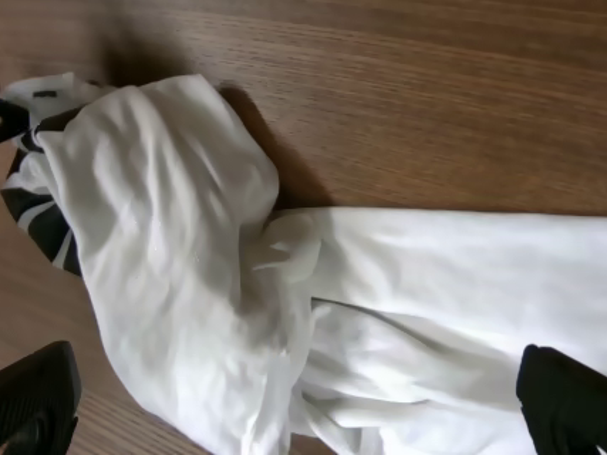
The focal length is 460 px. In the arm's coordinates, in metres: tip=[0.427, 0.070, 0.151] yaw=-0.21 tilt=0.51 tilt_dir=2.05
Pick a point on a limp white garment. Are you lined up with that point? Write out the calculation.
Limp white garment: pixel (333, 324)
Where the gripper would land: (409, 252)
Gap right in the image: about -0.042 m
Gap up in the image: about -0.045 m
Image right, in the arm's axes = (cos(yaw), sin(yaw)) = (cos(-0.21), sin(-0.21)) = (0.978, -0.208)
Image up, in the arm's axes = (-sin(yaw), cos(yaw)) = (0.208, 0.978)
Move = gap right * image right + gap up * image up = -0.042 * (0.978, -0.208) + (-0.045) * (0.208, 0.978) = (-0.050, -0.035) m
Goal = tip + move = (0.427, 0.070) + (-0.050, -0.035) = (0.377, 0.035) m
Distance to move = sqrt((-0.050)^2 + (-0.035)^2) = 0.061 m
Lined up (within 0.02 m)? 0.061 >= 0.02, so no
